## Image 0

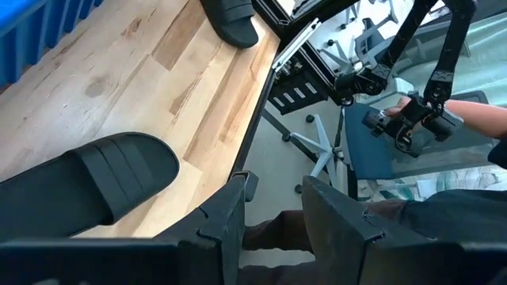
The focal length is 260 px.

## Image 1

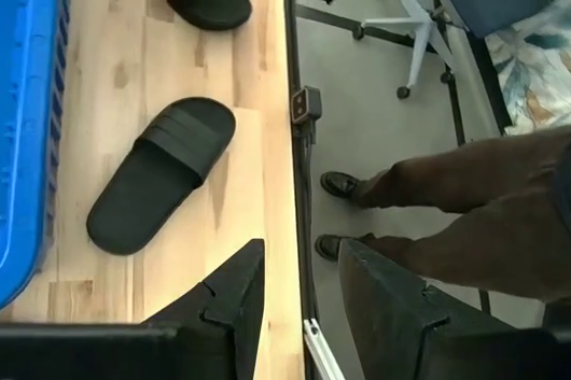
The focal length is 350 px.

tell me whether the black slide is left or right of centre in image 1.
Left.

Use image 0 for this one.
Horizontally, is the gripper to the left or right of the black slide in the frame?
Right.

